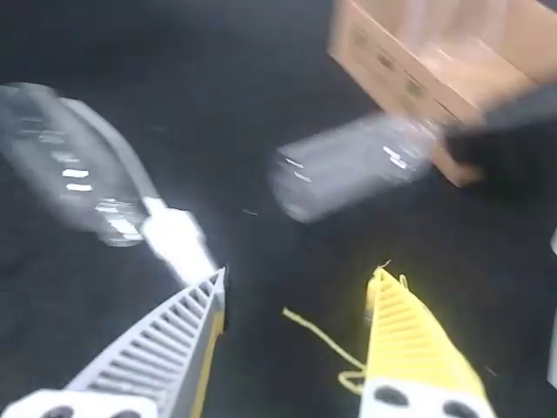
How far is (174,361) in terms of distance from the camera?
88 millimetres

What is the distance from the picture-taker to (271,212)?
26.0cm

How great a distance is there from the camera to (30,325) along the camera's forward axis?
205 millimetres

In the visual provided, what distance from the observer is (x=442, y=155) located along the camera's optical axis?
288 millimetres

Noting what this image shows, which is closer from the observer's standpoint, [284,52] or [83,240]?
[83,240]

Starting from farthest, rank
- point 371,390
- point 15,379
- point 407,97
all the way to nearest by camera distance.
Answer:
1. point 407,97
2. point 15,379
3. point 371,390

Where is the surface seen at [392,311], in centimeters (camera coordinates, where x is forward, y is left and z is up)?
(10.7, -3.1, -2.8)

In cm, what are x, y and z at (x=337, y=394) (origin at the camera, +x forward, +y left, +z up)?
(19.3, -2.9, -9.1)

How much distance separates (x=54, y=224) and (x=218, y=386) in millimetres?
143

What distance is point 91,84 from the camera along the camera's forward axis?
338 millimetres

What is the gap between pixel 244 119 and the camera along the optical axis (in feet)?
1.050

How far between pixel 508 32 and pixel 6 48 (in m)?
0.477

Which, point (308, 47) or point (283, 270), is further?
point (308, 47)

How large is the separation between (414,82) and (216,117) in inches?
6.21

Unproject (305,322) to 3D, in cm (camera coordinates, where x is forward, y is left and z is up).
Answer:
(21.5, -1.5, -6.2)

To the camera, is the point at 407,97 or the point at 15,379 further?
the point at 407,97

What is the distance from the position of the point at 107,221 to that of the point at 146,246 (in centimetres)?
3.1

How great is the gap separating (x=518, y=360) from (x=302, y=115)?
225 mm

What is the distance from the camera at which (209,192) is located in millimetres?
269

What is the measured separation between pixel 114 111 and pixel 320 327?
23.5 cm

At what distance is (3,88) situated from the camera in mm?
330

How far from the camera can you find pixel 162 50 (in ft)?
1.238

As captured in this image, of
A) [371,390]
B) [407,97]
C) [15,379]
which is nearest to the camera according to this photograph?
[371,390]
